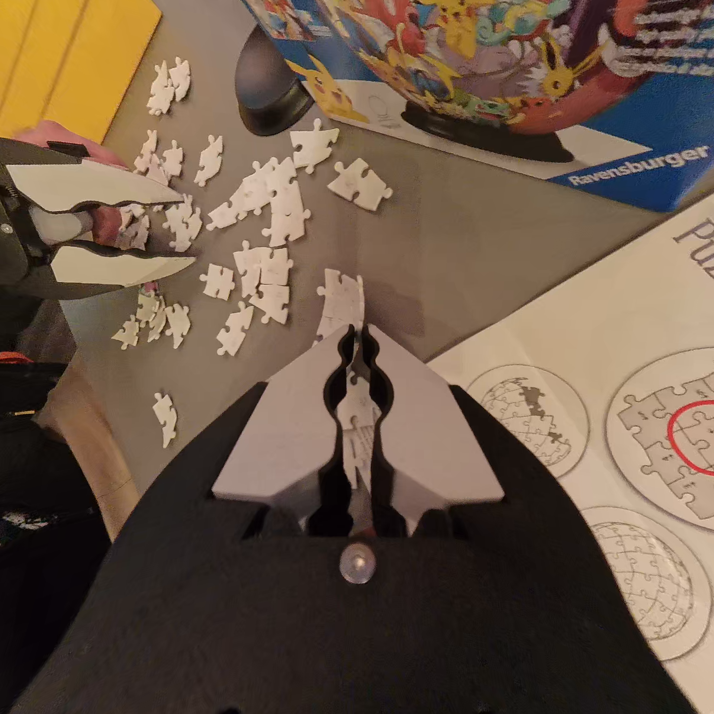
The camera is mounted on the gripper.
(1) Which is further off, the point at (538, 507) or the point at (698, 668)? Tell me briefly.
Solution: Probably the point at (698, 668).
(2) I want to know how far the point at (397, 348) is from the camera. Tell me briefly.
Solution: Somewhere near 11.3 centimeters.
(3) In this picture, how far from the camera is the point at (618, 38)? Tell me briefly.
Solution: 7.2 centimeters.
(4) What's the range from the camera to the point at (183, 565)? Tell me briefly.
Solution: The depth is 5.2 centimeters.
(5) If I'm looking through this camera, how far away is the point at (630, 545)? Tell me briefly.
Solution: About 11.4 centimeters from the camera.
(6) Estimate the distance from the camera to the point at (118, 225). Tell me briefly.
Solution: About 27.0 centimeters.
